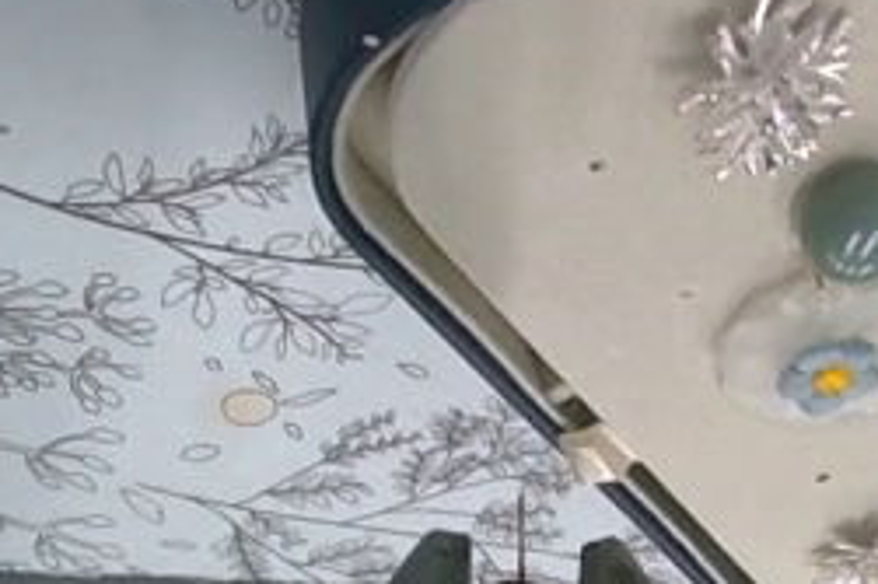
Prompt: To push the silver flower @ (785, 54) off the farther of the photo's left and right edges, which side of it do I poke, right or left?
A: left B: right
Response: B

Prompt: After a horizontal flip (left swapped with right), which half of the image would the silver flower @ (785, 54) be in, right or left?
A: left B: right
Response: A

